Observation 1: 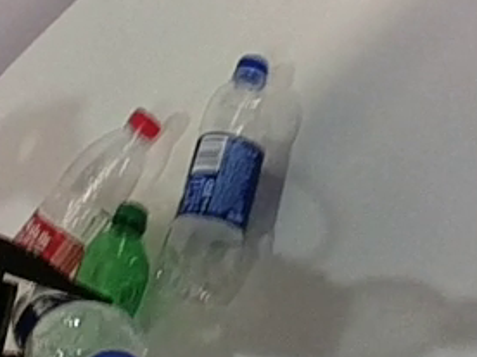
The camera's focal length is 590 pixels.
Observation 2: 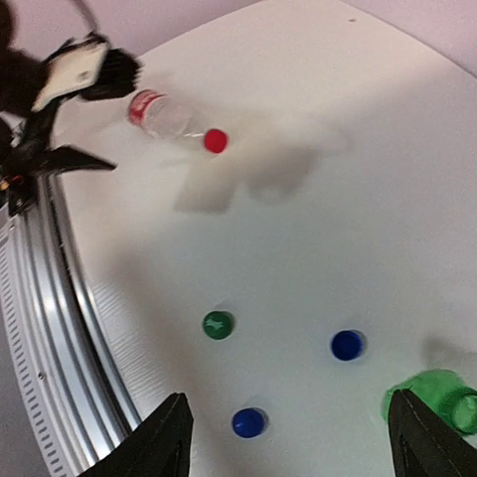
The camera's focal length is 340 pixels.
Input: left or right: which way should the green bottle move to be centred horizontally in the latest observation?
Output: Left
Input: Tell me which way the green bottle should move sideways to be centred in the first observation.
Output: Right
